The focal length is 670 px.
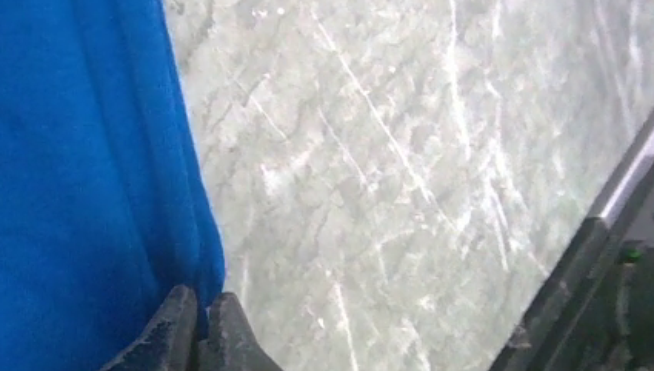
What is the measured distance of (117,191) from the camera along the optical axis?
161mm

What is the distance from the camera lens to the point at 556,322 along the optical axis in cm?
32.7

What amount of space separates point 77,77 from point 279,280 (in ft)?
0.32

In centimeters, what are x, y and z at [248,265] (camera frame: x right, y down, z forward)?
(-2.6, 2.6, 21.4)

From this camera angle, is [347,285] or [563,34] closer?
[347,285]

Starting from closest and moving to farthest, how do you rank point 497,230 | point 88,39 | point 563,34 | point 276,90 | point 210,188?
point 88,39
point 210,188
point 276,90
point 497,230
point 563,34

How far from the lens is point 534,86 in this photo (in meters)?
0.34

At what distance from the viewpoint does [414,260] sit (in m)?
0.27

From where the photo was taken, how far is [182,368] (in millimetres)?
98

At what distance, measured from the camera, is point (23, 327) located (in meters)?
0.15

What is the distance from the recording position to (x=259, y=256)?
21.8 cm

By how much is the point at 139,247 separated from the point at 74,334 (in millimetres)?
26

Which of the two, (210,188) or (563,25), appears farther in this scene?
(563,25)

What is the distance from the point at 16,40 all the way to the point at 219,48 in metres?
0.07

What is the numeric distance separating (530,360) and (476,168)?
0.09 m

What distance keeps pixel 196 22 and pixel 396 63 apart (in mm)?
92

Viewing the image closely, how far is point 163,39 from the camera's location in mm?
174

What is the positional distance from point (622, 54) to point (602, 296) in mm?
143

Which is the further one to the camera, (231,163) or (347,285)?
(347,285)

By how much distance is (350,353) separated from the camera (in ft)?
0.79

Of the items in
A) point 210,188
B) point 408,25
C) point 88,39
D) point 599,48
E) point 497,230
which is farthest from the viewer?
point 599,48

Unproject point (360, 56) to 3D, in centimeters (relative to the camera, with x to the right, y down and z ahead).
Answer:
(1.2, -4.8, 25.8)

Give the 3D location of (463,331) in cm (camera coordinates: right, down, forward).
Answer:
(5.6, 6.2, 28.5)
